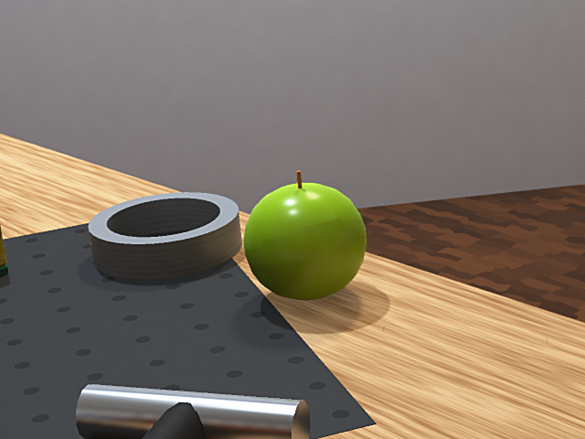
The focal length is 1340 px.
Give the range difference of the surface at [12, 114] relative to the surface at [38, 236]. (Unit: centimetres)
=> 235.2 cm
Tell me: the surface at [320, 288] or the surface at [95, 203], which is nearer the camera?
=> The surface at [320, 288]
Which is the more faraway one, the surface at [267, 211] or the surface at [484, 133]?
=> The surface at [484, 133]
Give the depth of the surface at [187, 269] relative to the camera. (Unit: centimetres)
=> 85.5 cm
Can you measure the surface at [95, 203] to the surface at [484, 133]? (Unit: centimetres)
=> 247.9 cm
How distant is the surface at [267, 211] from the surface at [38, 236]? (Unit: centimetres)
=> 24.2 cm
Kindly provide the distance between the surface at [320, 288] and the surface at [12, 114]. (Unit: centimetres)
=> 264.2 cm
